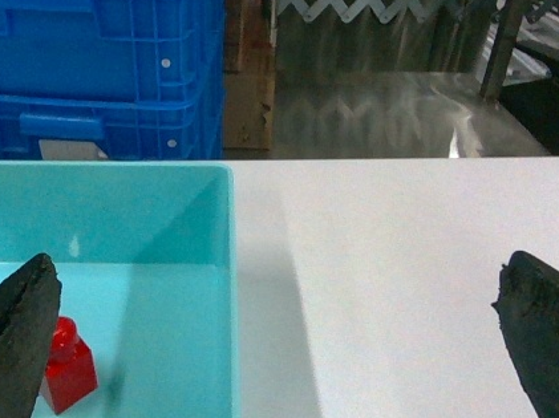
Input: right shift needed to reach the blue box? (yes/no)
Output: no
Input: Calculate the end-effector-frame translation, excluding approach, that aligns the gripper with the red block.
Output: left: 4.2 inches / down: 8.6 inches
Input: Ignoring left-right and up-down, how far ahead of the fingers along the approach axis is the blue box?
Output: 10.8 inches
Input: Determine the axial distance between the fingertips and the red block.
Output: 5.6 inches
